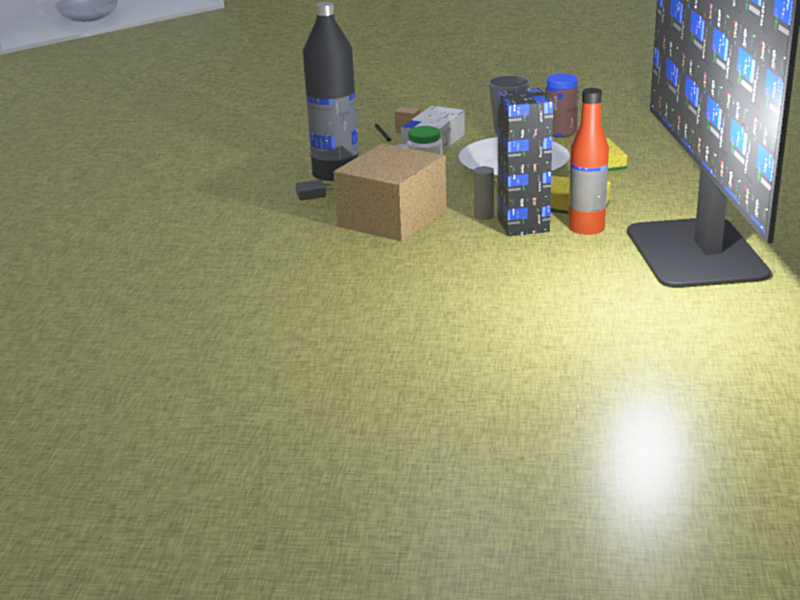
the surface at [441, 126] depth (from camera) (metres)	2.2
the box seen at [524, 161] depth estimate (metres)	1.8
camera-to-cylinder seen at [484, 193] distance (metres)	1.9
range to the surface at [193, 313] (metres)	1.7
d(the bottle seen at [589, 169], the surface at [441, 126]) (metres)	0.5
